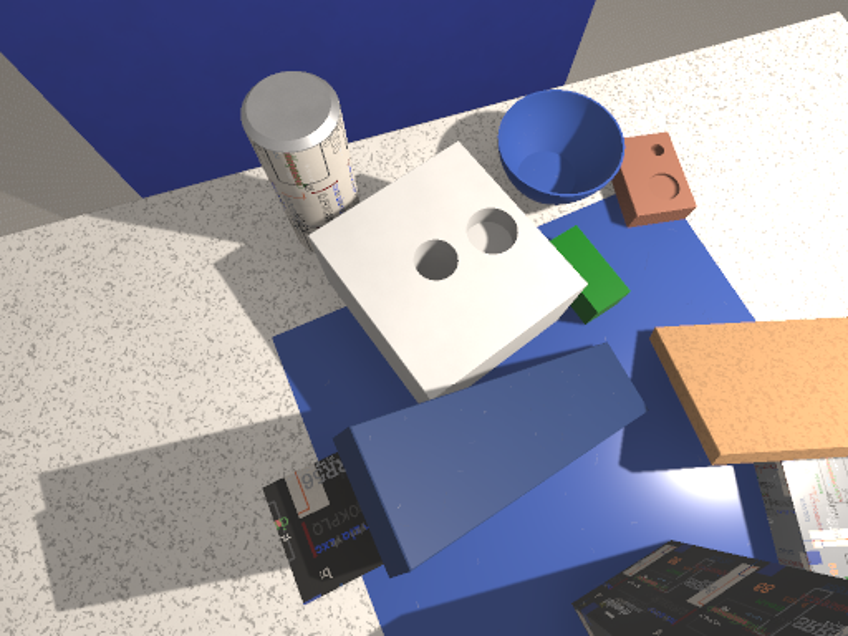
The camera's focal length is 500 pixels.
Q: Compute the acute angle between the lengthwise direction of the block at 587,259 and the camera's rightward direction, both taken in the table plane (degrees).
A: 57
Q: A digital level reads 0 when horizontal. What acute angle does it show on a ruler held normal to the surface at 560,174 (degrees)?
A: 90
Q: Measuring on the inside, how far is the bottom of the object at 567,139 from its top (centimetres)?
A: 4.4
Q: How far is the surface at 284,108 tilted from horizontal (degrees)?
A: 0
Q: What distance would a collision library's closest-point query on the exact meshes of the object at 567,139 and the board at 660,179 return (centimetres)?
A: 1.5
